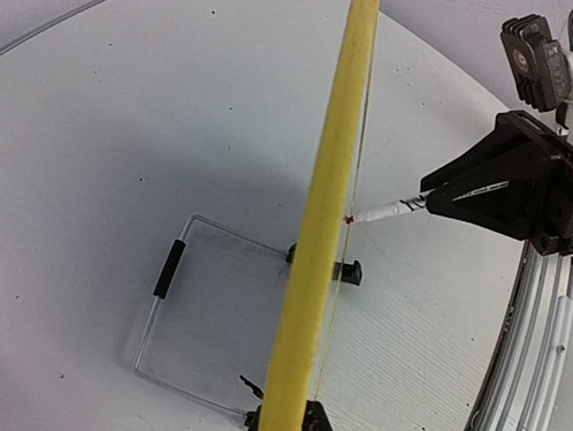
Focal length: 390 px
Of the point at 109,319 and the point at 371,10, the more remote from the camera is the point at 109,319.
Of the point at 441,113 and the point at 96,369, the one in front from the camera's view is the point at 96,369.
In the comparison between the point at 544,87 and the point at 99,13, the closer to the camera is the point at 544,87.
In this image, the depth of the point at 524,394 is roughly 359 millimetres.
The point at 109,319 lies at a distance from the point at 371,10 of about 310 millimetres.
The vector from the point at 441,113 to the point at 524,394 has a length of 419 millimetres.
